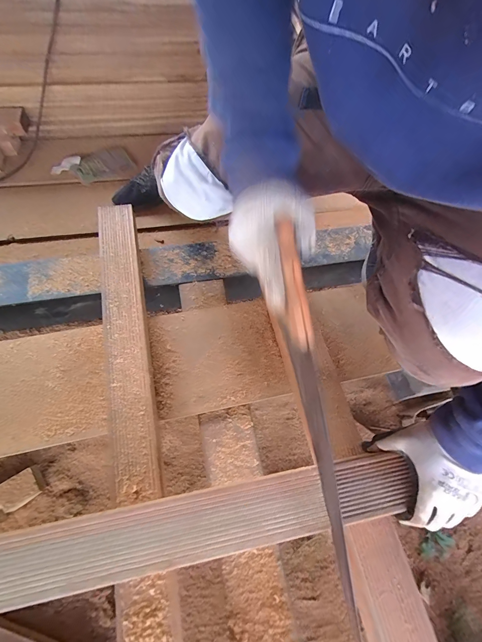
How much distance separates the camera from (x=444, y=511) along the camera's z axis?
1.188 feet

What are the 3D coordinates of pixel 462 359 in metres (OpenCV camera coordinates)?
(0.203, 0.035, 0.276)

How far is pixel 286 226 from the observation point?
327 millimetres

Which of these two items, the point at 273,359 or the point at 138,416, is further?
the point at 273,359

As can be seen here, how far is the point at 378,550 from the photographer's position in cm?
39.4

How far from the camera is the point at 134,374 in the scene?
0.474 m

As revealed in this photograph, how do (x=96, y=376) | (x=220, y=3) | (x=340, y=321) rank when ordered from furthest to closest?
(x=340, y=321), (x=96, y=376), (x=220, y=3)

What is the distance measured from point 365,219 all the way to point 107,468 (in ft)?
4.444

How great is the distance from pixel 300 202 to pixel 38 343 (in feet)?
1.633

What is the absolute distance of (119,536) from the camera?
1.124 ft

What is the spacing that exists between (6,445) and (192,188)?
1.576ft

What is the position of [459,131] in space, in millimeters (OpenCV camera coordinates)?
(170, -148, 234)

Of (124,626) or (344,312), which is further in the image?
(344,312)

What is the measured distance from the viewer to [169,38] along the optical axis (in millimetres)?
817

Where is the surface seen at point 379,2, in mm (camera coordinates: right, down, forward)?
(89, -205, 193)

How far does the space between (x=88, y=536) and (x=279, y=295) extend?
349mm

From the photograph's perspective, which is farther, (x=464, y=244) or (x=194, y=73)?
(x=194, y=73)

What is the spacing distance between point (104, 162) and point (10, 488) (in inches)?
48.56

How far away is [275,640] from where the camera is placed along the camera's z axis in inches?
15.39

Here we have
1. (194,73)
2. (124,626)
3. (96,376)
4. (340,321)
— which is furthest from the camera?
(194,73)

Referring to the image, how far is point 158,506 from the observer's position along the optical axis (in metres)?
0.356

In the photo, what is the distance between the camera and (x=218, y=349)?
1.795ft

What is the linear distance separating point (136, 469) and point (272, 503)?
0.624ft
